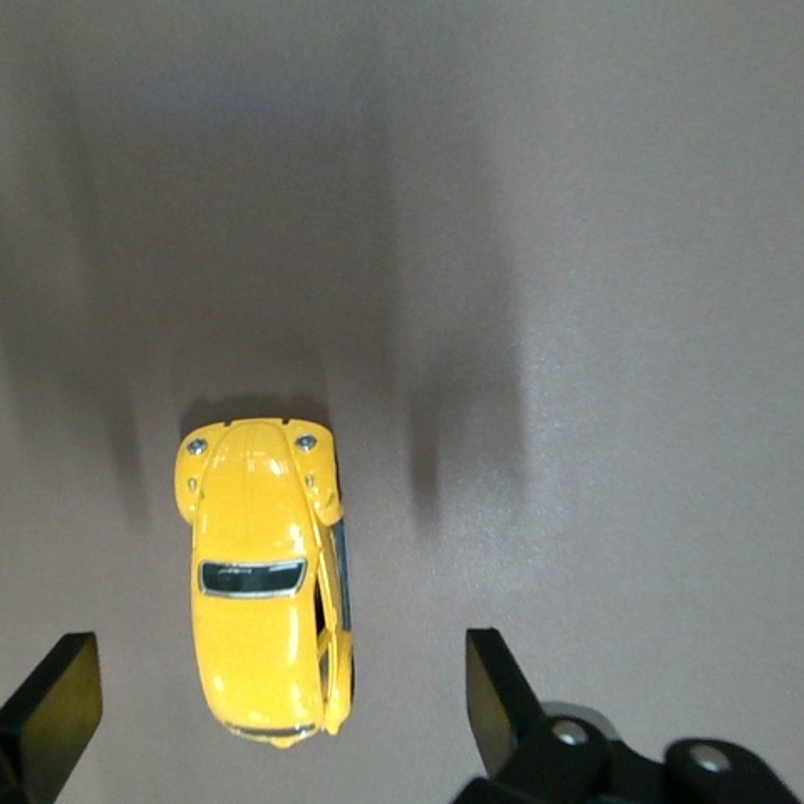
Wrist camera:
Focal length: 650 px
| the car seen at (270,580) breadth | 4.2 cm |
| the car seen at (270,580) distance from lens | 16.3 cm |
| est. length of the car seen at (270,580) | 8.9 cm |
